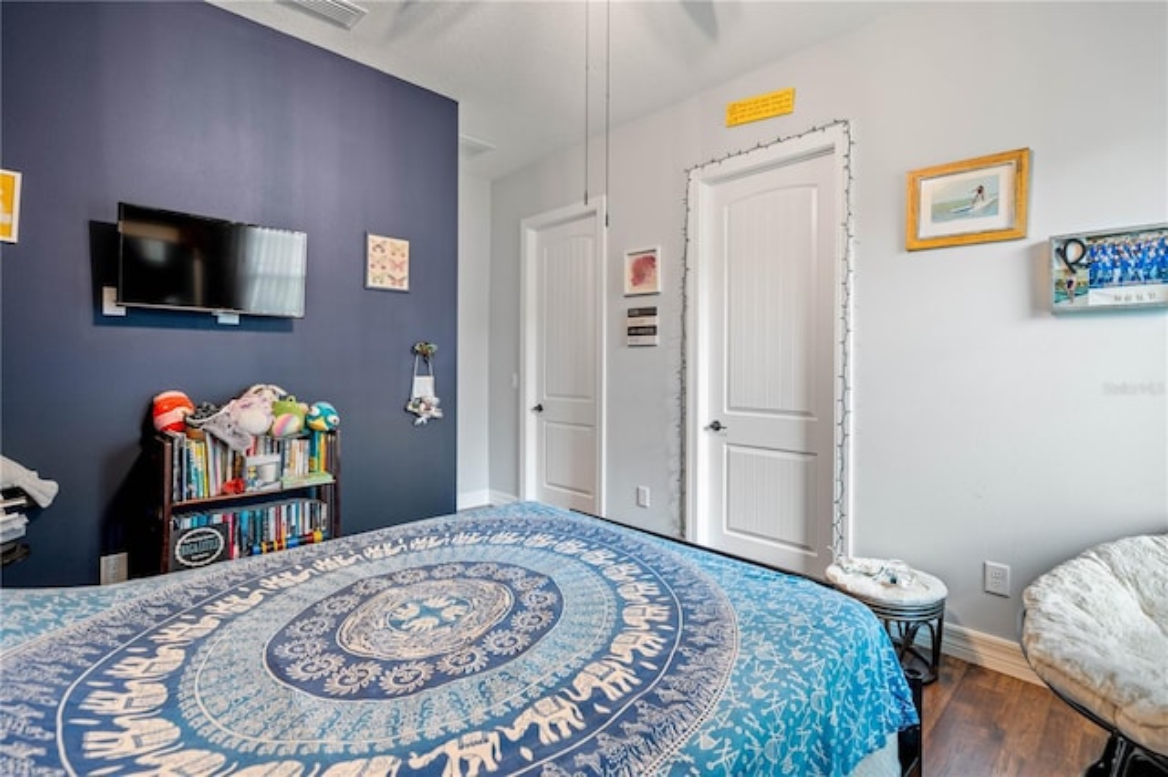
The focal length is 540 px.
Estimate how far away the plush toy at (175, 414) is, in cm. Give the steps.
Opposite edges: (151, 412), (194, 411)
True size ≈ 17.2 cm
Size in pixels = √((194 - 151)² + (412 - 411)²) = 43 px
Depth = focal length · true size / size in pixels = 540 · 17.2 / 43 = 216.0 cm
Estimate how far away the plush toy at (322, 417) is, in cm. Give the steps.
Opposite edges: (305, 417), (340, 417)
True size ≈ 15.8 cm
Size in pixels = 340 - 305 = 35 px
Depth = focal length · true size / size in pixels = 540 · 15.8 / 35 = 243.8 cm
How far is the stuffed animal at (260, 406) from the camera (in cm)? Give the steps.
Opposite edges: (271, 384), (248, 435)
True size ≈ 23.3 cm
Size in pixels = √((271 - 248)² + (435 - 384)²) = 56 px
Depth = focal length · true size / size in pixels = 540 · 23.3 / 56 = 224.7 cm
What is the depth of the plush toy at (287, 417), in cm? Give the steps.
Opposite edges: (289, 395), (289, 437)
True size ≈ 18.0 cm
Size in pixels = 437 - 395 = 42 px
Depth = focal length · true size / size in pixels = 540 · 18.0 / 42 = 231.4 cm
